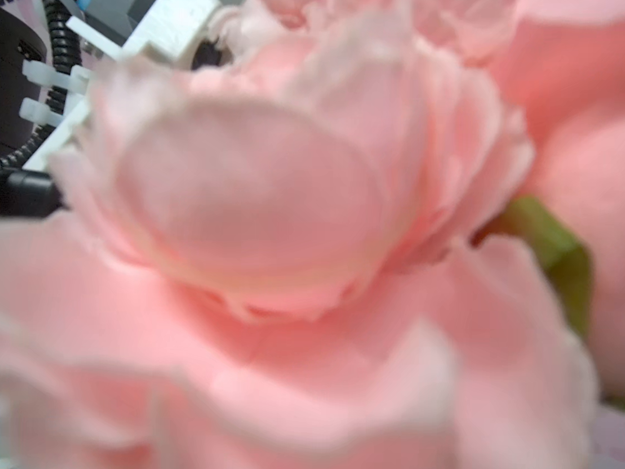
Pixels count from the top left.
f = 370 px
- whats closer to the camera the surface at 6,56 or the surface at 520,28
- the surface at 520,28
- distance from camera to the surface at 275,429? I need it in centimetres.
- 4.3 cm
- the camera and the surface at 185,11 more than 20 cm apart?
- no
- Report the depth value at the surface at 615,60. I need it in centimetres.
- 4.6 cm
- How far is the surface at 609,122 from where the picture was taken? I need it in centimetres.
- 4.8 cm
